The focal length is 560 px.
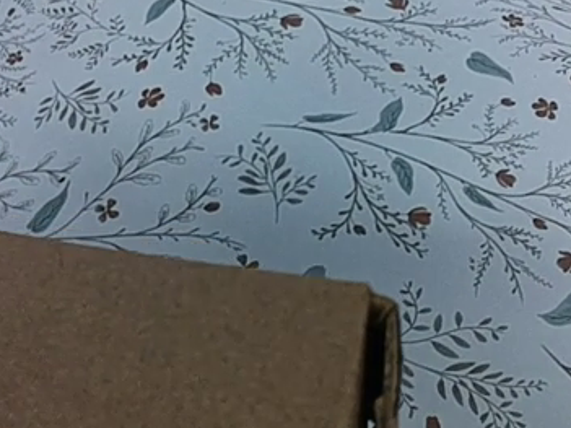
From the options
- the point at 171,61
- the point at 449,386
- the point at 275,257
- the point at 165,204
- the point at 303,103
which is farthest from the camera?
the point at 171,61

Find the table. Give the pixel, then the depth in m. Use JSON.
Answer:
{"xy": [480, 114], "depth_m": 0.297}

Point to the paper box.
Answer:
(74, 391)

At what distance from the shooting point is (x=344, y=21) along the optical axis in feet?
1.136

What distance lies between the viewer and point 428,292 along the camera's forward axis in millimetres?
247

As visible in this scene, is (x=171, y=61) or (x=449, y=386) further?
(x=171, y=61)

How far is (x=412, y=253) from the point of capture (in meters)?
0.258

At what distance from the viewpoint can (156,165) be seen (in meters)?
0.298

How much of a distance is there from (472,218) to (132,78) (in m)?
0.221

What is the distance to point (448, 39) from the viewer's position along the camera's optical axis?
331 millimetres

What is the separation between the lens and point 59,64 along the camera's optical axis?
351 millimetres

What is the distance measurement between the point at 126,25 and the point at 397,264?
25.2 centimetres

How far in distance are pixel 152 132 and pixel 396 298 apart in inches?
6.51

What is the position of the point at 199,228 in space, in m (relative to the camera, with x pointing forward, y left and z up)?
(0.275, 0.043, -0.007)

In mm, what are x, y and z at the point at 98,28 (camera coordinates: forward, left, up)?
(367, 136, 129)

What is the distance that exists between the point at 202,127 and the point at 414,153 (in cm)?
11.8

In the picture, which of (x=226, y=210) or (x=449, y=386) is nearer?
(x=449, y=386)

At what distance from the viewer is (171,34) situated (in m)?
0.355

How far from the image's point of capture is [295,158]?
0.293 meters
